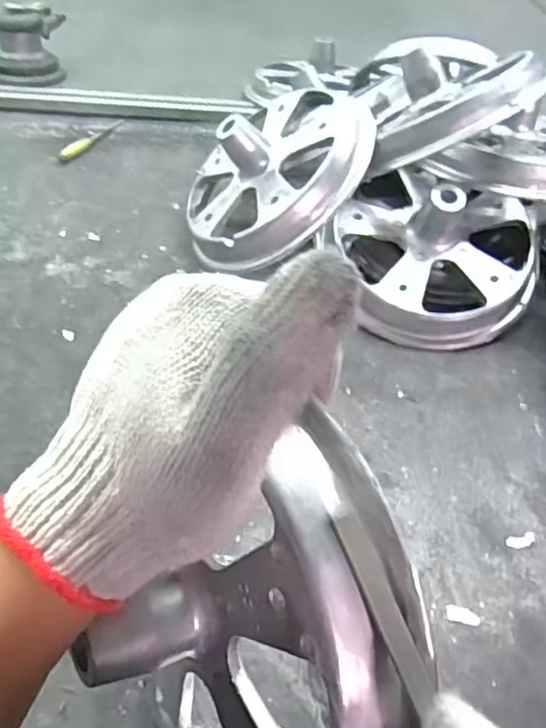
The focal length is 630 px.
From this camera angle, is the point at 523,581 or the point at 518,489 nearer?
the point at 523,581

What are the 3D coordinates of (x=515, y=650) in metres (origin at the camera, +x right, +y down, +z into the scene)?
(0.147, 0.174, 0.381)

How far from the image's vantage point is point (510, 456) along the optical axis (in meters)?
0.49

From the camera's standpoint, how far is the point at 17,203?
0.71 meters

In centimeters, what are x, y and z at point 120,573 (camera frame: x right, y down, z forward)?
(-5.2, 7.1, 21.3)

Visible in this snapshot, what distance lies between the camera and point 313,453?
0.23 metres

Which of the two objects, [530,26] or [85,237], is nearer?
[85,237]

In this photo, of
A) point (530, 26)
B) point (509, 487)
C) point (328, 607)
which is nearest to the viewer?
point (328, 607)

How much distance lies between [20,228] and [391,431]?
0.44m

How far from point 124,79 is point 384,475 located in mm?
788

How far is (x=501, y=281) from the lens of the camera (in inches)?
22.73

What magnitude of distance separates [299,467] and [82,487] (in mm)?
73

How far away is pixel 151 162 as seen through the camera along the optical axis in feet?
2.59

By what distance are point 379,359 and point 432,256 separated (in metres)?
0.11

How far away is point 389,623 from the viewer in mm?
200

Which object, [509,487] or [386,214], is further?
[386,214]

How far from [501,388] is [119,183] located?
1.604ft

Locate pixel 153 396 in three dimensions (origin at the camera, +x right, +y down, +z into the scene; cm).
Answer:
(-3.7, 1.0, 19.4)

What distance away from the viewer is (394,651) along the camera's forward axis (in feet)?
0.65

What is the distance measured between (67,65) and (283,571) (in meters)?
0.97

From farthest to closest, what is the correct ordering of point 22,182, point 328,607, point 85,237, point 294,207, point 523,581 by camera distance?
point 22,182
point 85,237
point 294,207
point 523,581
point 328,607

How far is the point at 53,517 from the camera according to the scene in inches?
8.16

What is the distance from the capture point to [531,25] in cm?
126.5
